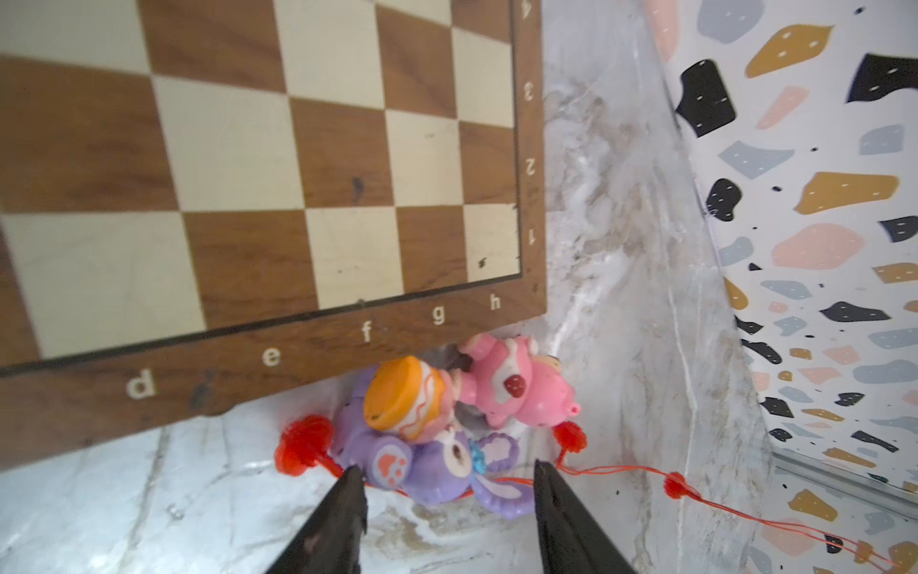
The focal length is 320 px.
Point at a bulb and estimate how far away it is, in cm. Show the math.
Pixel: (302, 445)
Endpoints: (281, 436), (326, 453)
Span in the image = sqrt((326 - 281)^2 + (453 - 436)^2) = 48 px
True span: about 1.7 cm
Distance = focal length * true span / span in the image = 320 * 1.7 / 48 = 11.3 cm
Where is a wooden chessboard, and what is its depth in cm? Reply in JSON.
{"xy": [247, 174], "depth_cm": 7.8}
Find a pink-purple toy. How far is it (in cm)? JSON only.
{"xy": [426, 463], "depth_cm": 10.9}
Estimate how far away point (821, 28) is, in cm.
20.3
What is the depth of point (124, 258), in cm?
6.7
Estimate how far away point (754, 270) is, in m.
0.353
